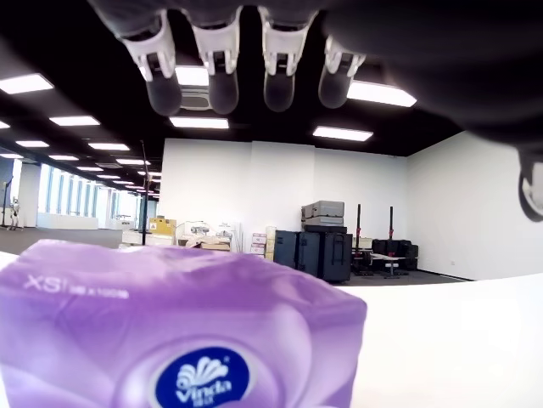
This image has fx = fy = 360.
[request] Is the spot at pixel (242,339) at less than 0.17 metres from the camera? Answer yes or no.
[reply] Yes
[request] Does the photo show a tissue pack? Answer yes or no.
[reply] Yes
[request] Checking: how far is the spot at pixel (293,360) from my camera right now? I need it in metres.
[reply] The spot at pixel (293,360) sits about 0.099 metres away.
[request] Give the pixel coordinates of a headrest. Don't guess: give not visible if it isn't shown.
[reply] not visible
